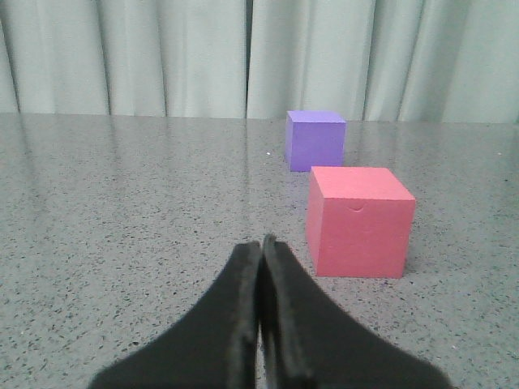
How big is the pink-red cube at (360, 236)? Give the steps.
True size ~ 8.0 cm
Edge pixels: (359, 276), (362, 167)
Size in pixels = sqrt((362 - 359)**2 + (276 - 167)**2) = 109 px
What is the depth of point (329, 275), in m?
0.273
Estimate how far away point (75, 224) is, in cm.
33.3
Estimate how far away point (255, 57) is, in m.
0.677
